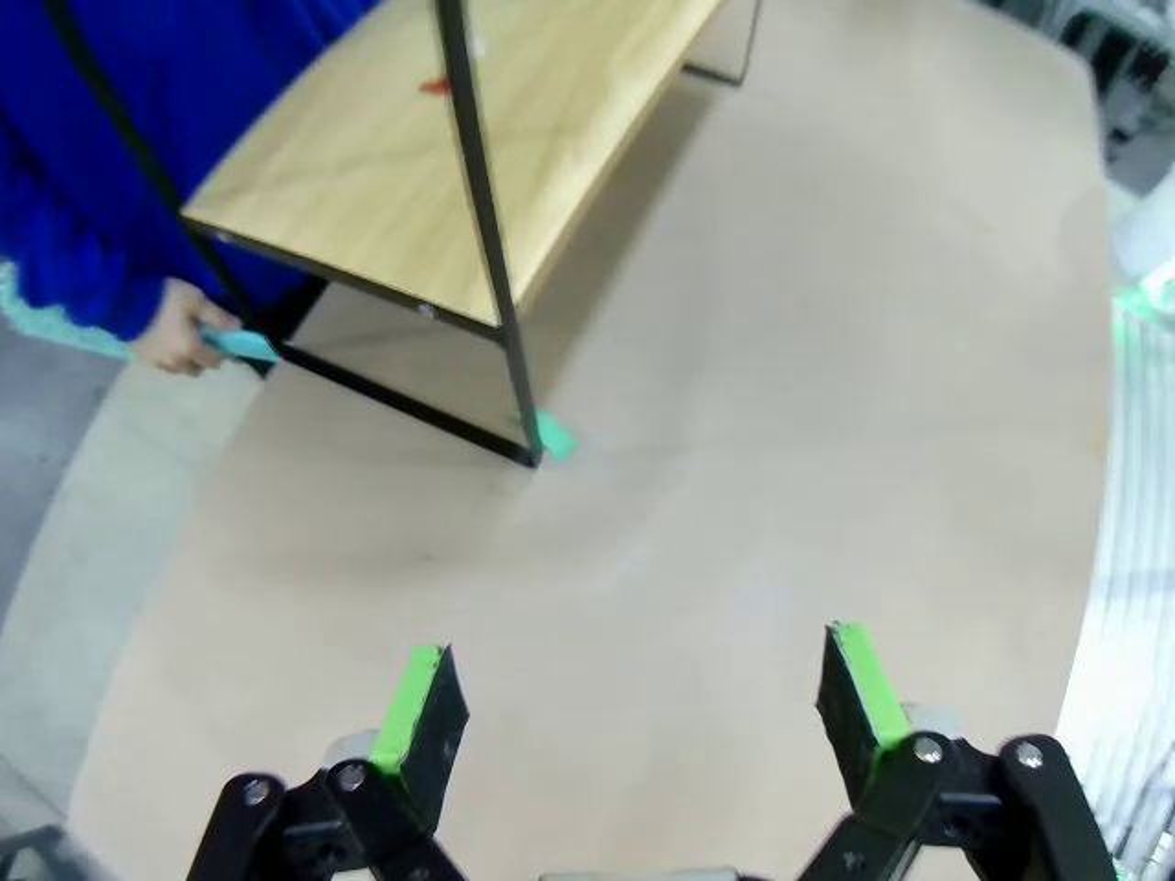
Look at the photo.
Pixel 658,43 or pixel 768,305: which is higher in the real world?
pixel 658,43
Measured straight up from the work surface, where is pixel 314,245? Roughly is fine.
160 mm
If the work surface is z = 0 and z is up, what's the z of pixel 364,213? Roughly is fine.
160 mm
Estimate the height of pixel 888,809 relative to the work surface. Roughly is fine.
293 mm
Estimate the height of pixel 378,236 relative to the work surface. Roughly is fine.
160 mm
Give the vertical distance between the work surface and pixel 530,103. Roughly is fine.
162 mm
